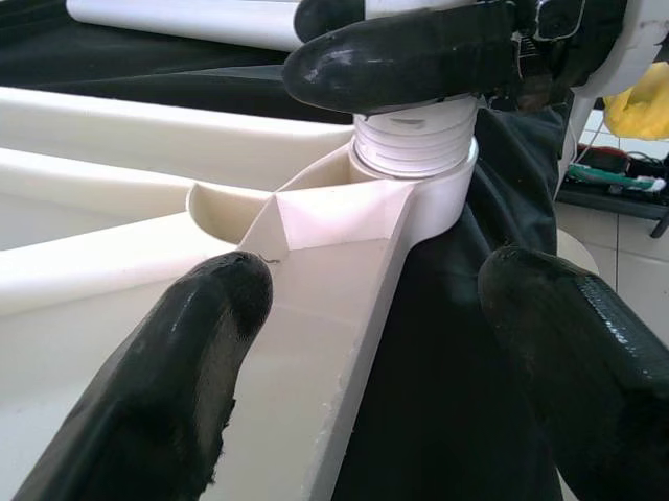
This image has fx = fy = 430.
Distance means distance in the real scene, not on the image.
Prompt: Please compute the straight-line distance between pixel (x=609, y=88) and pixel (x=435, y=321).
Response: Around 101 mm, point to point.

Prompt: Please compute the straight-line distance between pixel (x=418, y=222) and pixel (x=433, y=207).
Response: Around 10 mm, point to point.

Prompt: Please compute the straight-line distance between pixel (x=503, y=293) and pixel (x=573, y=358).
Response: Around 25 mm, point to point.

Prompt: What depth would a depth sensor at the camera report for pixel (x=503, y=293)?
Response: Approximately 90 mm.

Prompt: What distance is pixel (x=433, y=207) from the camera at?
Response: I'd estimate 192 mm.

